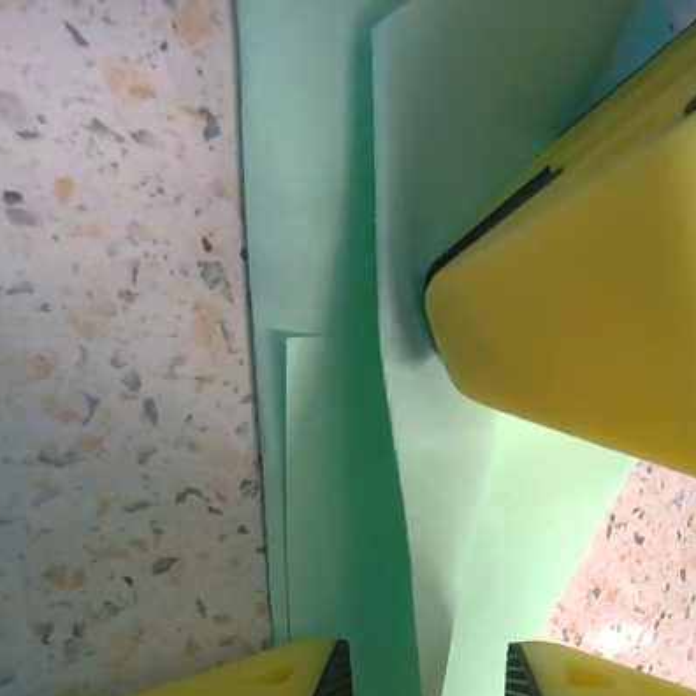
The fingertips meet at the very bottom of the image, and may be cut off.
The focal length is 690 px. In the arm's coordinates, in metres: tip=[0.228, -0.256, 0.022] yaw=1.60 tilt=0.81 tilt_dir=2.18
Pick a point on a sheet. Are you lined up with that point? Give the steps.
Sheet: at (319, 176)
Where the gripper would land, going straight down: (371, 643)
Offset right in the picture: about -0.009 m
Offset up in the picture: about 0.067 m
Picture right, in the arm's axes = (cos(yaw), sin(yaw)) = (cos(1.60), sin(1.60)) = (-0.029, 1.000)
Picture up, in the arm's axes = (-sin(yaw), cos(yaw)) = (-1.000, -0.029)
Move = offset right * picture right + offset up * picture up = -0.009 * (-0.029, 1.000) + 0.067 * (-1.000, -0.029) = (-0.067, -0.011) m
New position = tip + move = (0.228, -0.256) + (-0.067, -0.011) = (0.161, -0.267) m
Length of the move = sqrt((-0.067)^2 + (-0.011)^2) = 0.068 m
Lined up (within 0.02 m)? 0.068 >= 0.02, so no
